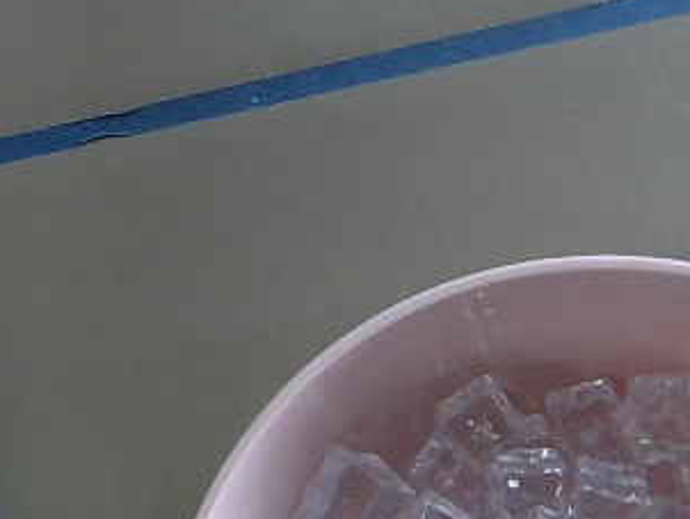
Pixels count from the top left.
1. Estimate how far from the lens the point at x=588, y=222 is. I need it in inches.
14 inches
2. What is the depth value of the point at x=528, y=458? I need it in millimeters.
301 millimeters
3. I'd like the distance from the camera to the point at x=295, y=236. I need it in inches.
14 inches
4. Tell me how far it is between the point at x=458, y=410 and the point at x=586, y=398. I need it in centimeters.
4 centimeters
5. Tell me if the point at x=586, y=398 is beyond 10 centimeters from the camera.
Yes
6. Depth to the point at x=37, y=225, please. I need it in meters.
0.36 meters
